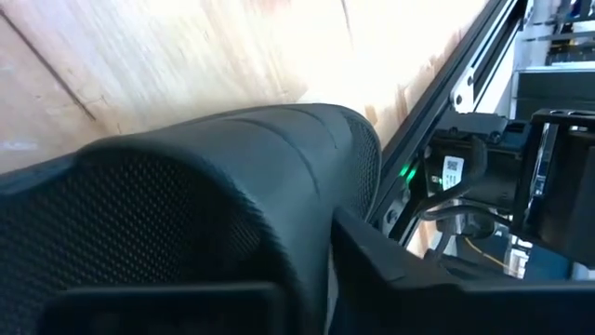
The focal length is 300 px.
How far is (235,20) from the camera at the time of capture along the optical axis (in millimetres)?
120

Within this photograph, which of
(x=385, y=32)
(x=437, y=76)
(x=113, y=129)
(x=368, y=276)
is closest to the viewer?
(x=368, y=276)

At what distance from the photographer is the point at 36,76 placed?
0.079 m

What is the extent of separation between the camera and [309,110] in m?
0.128

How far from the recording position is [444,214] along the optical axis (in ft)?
0.848

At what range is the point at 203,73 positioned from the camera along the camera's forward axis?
0.114 metres

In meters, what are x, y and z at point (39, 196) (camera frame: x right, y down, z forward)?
(-0.062, 0.007, 0.072)

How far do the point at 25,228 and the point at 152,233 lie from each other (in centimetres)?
2.8

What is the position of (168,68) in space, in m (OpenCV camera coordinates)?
(-0.044, -0.034, 0.104)

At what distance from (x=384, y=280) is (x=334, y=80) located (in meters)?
0.135

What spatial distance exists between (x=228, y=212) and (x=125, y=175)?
0.028 m

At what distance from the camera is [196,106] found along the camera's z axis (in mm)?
114

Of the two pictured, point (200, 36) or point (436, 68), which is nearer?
point (200, 36)

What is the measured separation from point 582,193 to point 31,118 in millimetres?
230

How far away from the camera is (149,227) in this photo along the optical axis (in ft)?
0.265

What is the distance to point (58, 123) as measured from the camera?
3.32 inches

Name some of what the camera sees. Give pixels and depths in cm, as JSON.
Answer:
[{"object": "dark sandal", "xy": [214, 186], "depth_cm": 7.3}]

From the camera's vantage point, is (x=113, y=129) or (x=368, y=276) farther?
(x=113, y=129)
